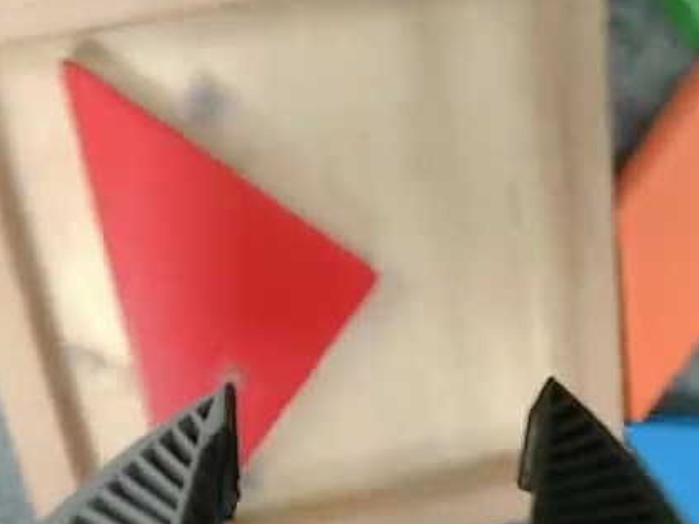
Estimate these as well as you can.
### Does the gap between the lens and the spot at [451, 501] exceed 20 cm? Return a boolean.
false

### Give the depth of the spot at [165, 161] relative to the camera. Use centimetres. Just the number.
12.0

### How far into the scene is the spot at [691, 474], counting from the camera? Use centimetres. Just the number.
14.0

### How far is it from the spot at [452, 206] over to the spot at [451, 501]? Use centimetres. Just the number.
5.4

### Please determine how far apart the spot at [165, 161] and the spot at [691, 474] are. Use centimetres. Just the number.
10.8

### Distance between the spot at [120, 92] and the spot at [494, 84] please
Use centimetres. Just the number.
6.0

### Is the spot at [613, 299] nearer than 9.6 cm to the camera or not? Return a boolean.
false

